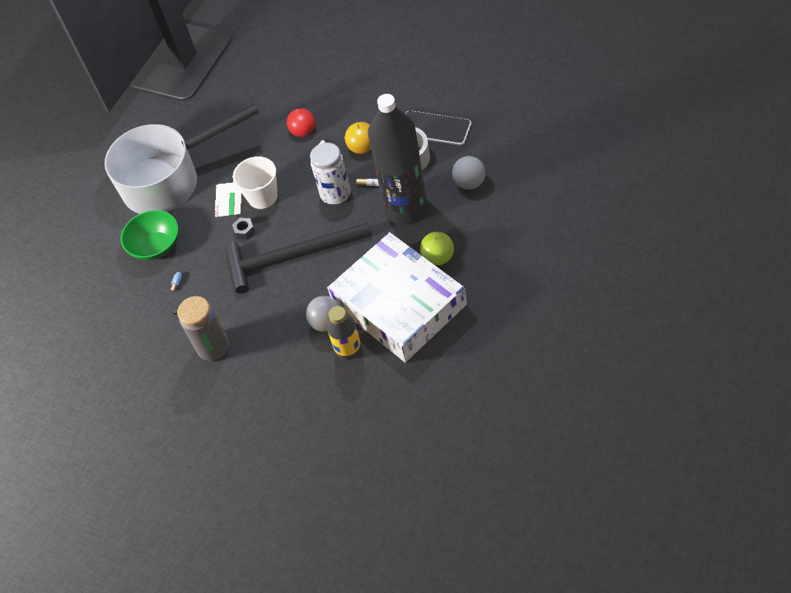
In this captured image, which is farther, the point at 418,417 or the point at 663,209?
the point at 663,209

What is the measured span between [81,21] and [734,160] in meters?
1.319

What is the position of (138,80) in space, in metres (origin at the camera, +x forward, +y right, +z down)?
(2.408, -0.587, -0.495)

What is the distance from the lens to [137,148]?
2245 mm

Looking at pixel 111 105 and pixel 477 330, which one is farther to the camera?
pixel 111 105

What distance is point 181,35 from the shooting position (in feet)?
7.731

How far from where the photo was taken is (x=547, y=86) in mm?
2254

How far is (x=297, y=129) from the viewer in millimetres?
2226

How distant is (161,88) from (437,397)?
1.023 m

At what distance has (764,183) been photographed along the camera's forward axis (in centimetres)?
204.5

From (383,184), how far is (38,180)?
80.5cm

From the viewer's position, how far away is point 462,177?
208.1 cm

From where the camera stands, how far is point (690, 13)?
91.33 inches

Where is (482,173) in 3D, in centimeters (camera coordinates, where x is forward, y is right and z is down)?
(208.7, 17.2, -24.4)

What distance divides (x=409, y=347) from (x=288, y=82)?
77.7cm

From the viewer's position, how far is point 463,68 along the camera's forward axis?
2.314 meters
